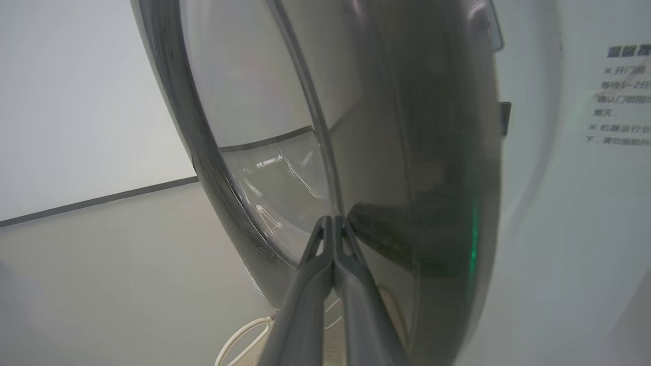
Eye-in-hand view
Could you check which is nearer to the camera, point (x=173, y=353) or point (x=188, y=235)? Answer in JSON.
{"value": "point (x=173, y=353)"}

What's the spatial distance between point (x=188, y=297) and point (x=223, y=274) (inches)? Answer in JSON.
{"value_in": 4.4}

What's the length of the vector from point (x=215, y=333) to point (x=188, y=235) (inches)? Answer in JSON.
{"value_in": 21.7}

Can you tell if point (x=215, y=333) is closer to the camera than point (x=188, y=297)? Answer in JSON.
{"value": true}

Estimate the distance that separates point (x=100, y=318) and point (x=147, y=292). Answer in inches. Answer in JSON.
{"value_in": 5.1}

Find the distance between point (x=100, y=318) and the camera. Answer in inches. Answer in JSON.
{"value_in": 27.2}

